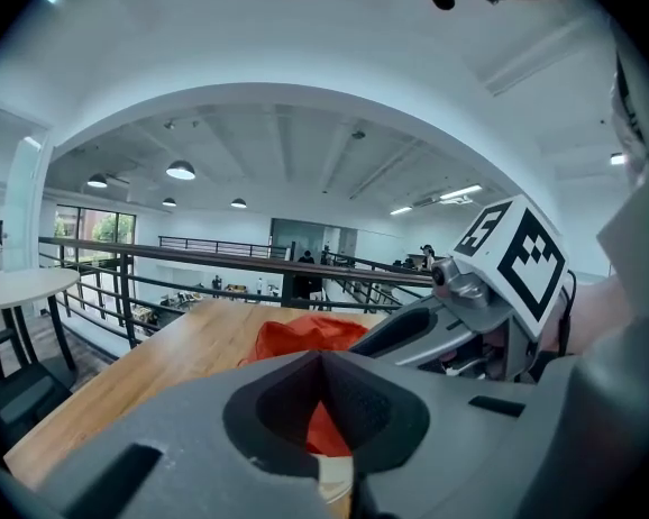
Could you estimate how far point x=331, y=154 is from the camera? Approximately 4.16m
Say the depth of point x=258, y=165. Approximately 4.93m
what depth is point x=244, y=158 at Approximately 4.48m
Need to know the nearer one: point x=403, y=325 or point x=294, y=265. Point x=403, y=325
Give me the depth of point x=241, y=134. Approximately 3.32m
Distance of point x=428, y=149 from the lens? Approximately 2.98m
